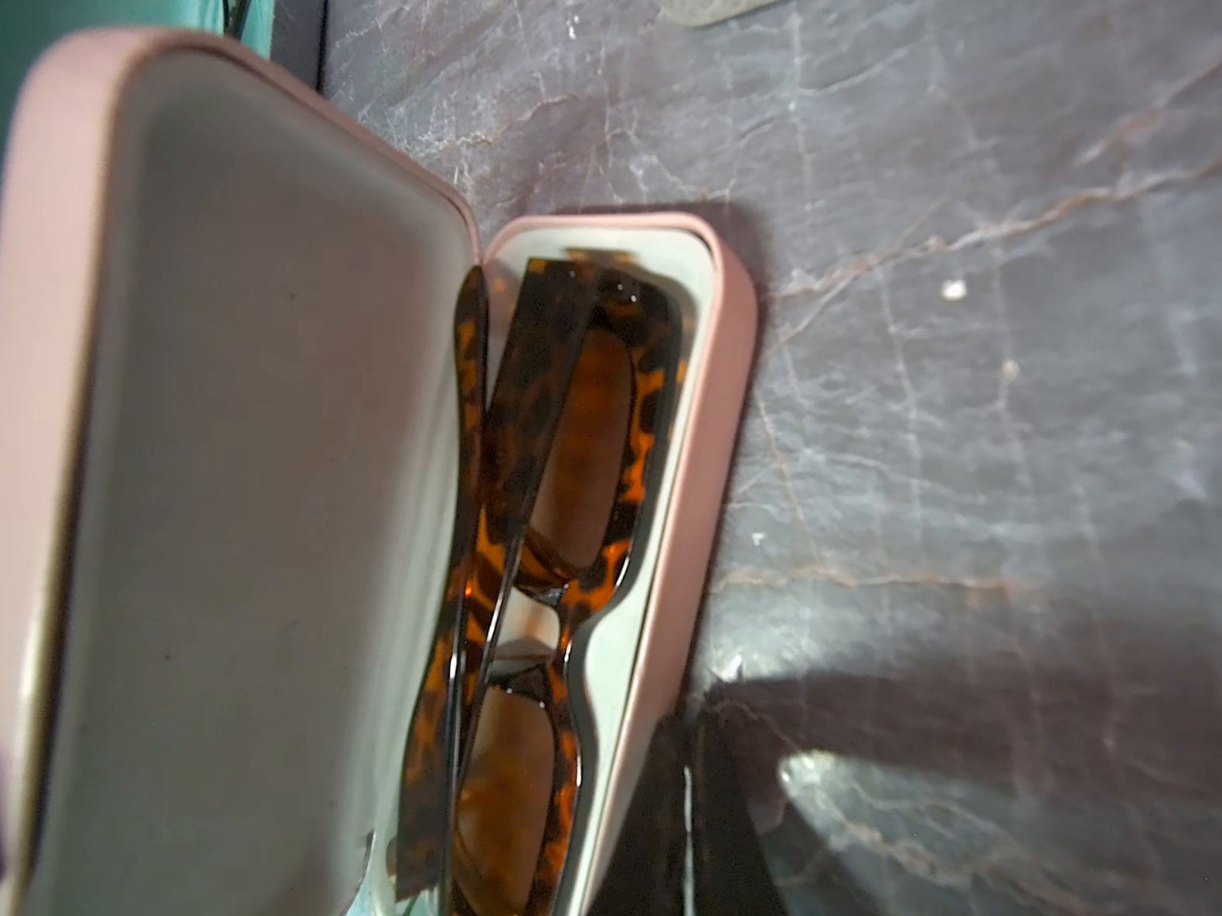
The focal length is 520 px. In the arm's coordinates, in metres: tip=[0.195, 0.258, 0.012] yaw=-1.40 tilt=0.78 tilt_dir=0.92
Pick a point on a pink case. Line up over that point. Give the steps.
Pink case: pixel (726, 362)
Spot straight below the gripper: (702, 742)
Error right in the picture ≈ 0.010 m
Error up in the picture ≈ 0.065 m
Picture right, in the arm's axes = (cos(yaw), sin(yaw)) = (cos(-1.40), sin(-1.40)) = (0.170, -0.985)
Picture up, in the arm's axes = (-sin(yaw), cos(yaw)) = (0.985, 0.170)
Move = error right × picture right + error up × picture up = 0.010 × (0.170, -0.985) + 0.065 × (0.985, 0.170) = (0.066, 0.001) m
New position = tip + move = (0.195, 0.258) + (0.066, 0.001) = (0.261, 0.259) m
Length of the move = √(0.066² + 0.001²) = 0.066 m
Lined up already (within 0.02 m)? 0.066 ≥ 0.02, so no
